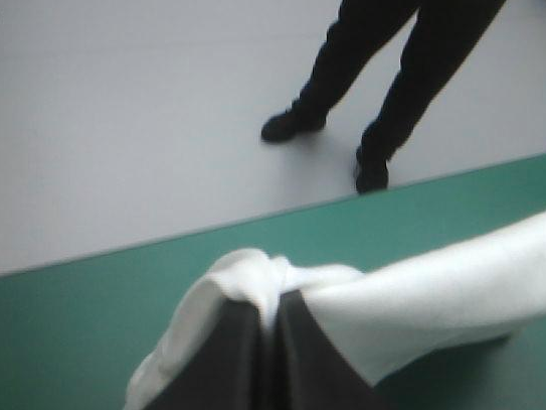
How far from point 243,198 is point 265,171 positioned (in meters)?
0.170

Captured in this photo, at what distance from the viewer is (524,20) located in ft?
9.600

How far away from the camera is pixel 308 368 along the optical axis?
0.269 ft

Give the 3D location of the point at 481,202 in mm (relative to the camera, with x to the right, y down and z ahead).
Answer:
(268, -3, 649)

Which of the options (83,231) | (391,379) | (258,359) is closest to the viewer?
(258,359)

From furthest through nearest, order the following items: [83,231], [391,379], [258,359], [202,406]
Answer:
[83,231] → [391,379] → [258,359] → [202,406]

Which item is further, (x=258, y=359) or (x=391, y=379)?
(x=391, y=379)

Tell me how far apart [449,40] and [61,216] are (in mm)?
1216

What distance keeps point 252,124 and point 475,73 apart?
1.156 meters

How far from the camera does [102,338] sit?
0.437 m

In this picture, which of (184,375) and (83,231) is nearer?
(184,375)

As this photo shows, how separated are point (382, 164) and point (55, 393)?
1455 mm

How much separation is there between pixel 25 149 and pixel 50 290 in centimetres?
142.3

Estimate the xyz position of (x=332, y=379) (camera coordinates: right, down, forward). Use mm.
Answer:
(9, 27, 79)

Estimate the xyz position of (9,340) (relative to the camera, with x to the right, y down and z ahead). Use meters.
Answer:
(-0.222, 0.114, 0.422)

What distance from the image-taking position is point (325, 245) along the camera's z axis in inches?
21.81

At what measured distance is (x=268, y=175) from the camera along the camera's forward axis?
71.10 inches

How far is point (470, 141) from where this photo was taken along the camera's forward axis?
1999 millimetres

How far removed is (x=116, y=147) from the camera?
1.778m

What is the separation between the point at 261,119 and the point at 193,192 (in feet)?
1.710

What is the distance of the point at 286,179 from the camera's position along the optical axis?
180.7cm

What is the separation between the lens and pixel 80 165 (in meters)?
1.688

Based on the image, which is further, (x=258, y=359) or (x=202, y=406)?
(x=258, y=359)
